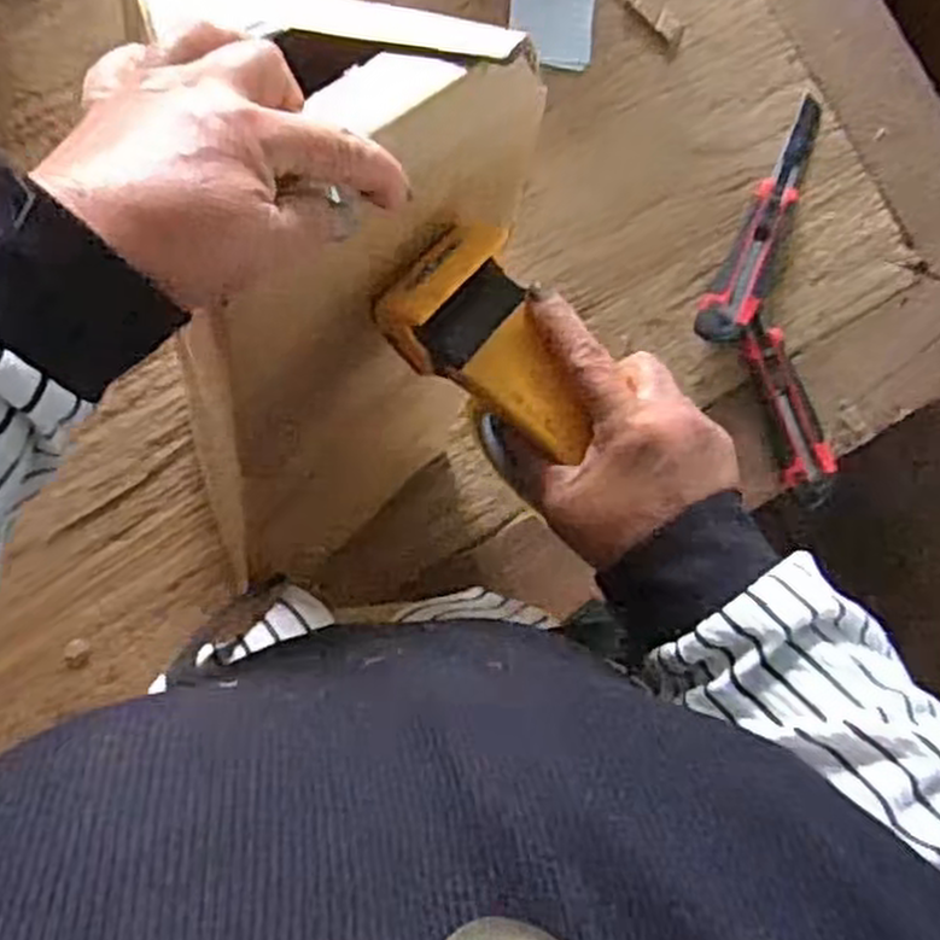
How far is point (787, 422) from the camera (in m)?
0.738
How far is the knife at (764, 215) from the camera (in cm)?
75.0
